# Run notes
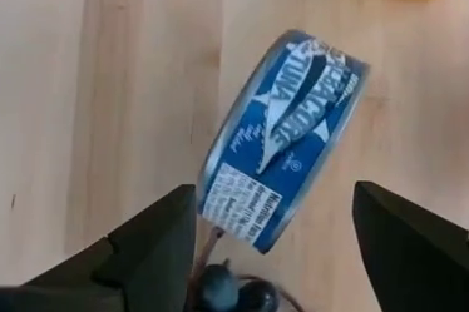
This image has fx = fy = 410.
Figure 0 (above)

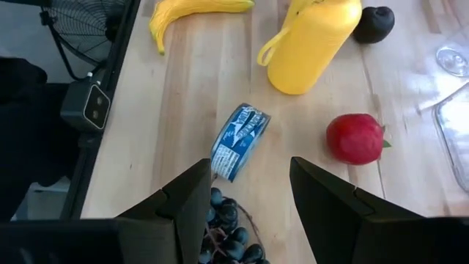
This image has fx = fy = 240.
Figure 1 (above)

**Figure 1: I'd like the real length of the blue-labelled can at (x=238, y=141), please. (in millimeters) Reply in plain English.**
77 millimeters or so.

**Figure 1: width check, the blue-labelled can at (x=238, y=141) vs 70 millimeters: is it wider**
no

